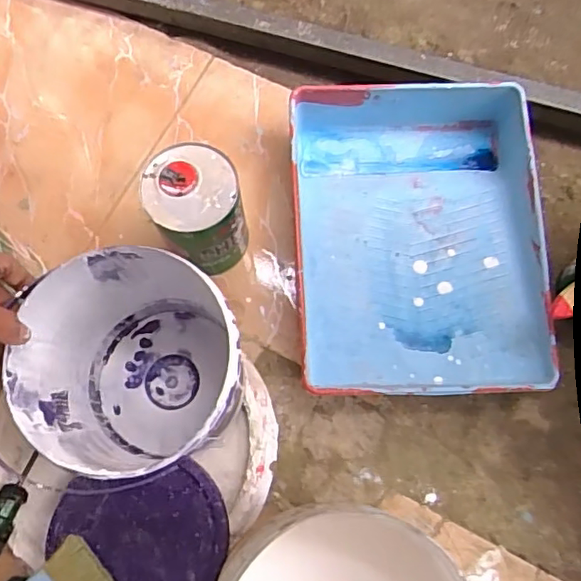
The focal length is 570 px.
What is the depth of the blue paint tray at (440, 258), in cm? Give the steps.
Edge pixels: (423, 83), (423, 396)
Real size ≈ 36.2 cm
Size in pixels = 396 - 83 = 313 px
Distance from the camera = focal length * real size / size in pixels = 570 * 36.2 / 313 = 65.9 cm
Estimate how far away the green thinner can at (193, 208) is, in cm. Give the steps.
Edge pixels: (207, 145), (208, 274)
Real size ≈ 14.6 cm
Size in pixels = sqrt((208 - 207)^2 + (274 - 145)^2) = 129 px
Distance from the camera = focal length * real size / size in pixels = 570 * 14.6 / 129 = 64.5 cm
